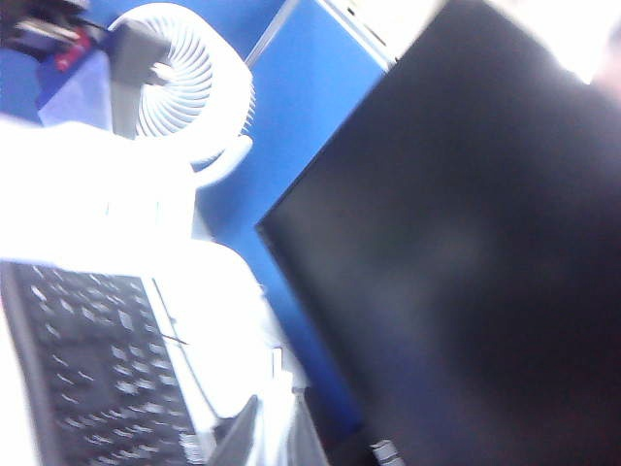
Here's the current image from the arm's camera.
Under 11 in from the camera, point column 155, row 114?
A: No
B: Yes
A

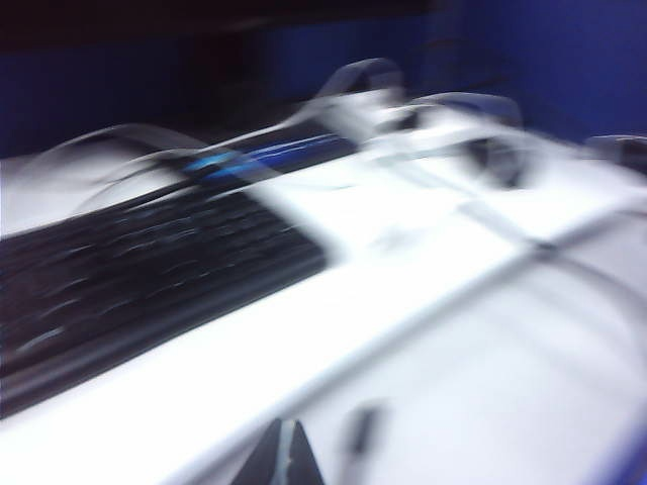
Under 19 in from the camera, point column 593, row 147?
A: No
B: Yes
A

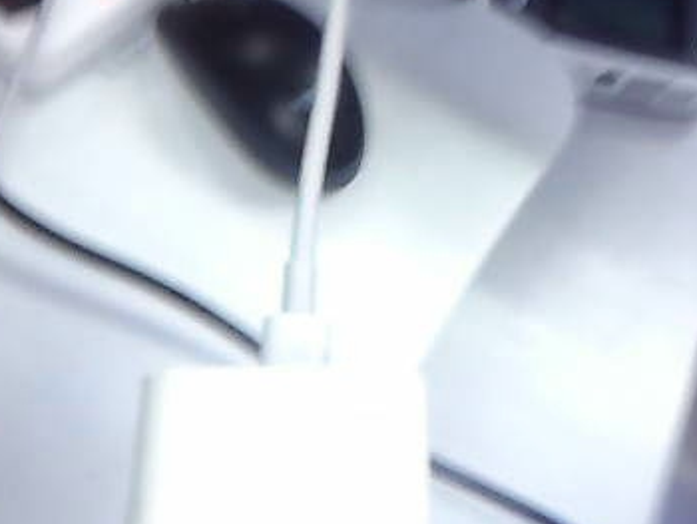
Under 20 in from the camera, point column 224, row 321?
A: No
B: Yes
B

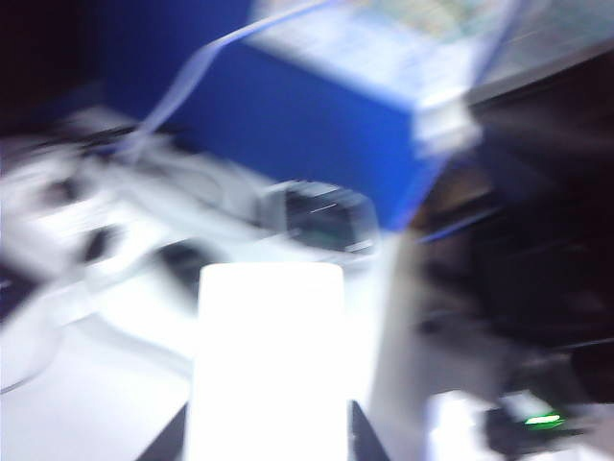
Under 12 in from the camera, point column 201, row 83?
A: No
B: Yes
A

